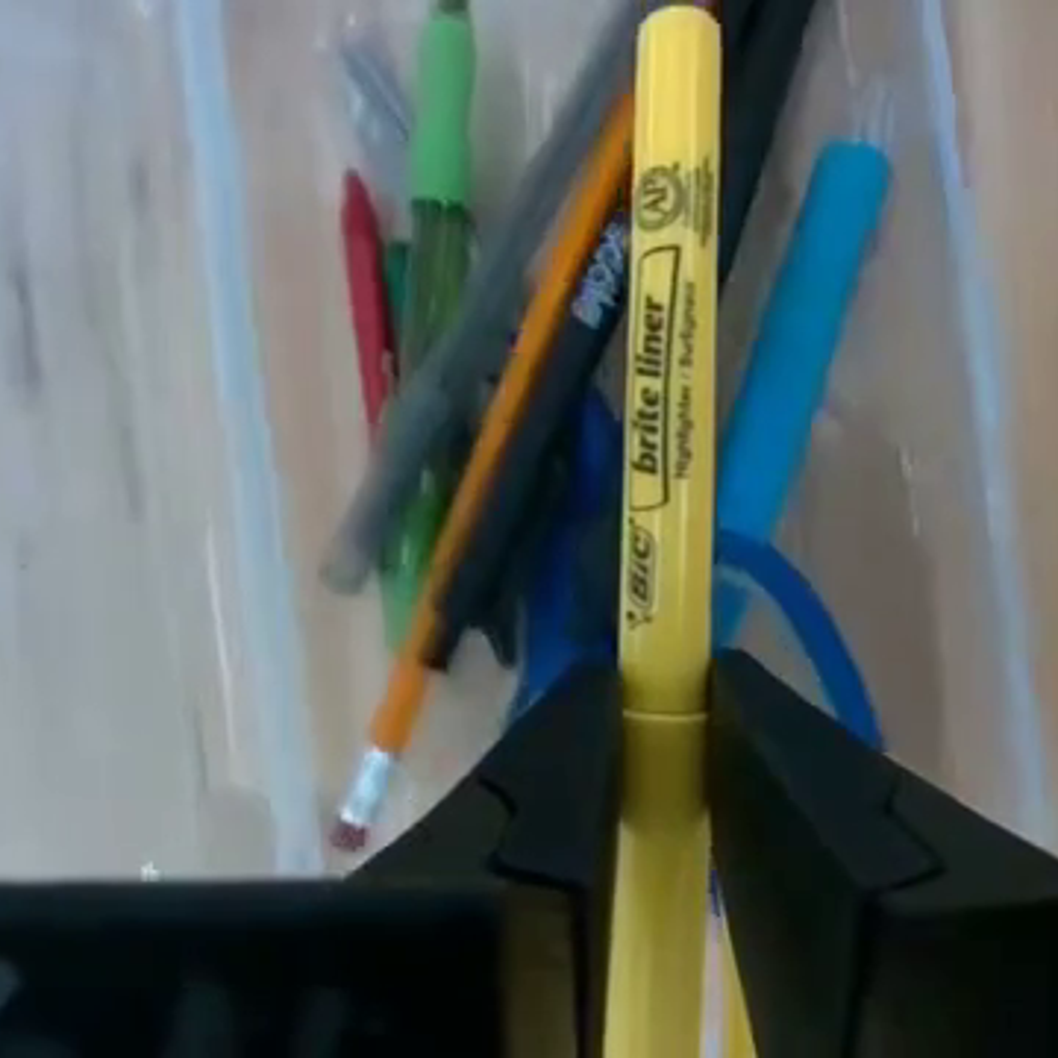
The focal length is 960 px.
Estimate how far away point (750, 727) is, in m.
0.085
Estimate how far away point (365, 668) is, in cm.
20.5
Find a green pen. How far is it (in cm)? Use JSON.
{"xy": [448, 54], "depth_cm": 17.6}
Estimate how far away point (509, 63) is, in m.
0.193
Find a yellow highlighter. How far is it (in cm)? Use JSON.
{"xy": [665, 621], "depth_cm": 9.7}
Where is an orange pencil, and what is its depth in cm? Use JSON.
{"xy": [606, 177], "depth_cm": 16.7}
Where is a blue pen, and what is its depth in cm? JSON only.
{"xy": [841, 216], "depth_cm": 16.3}
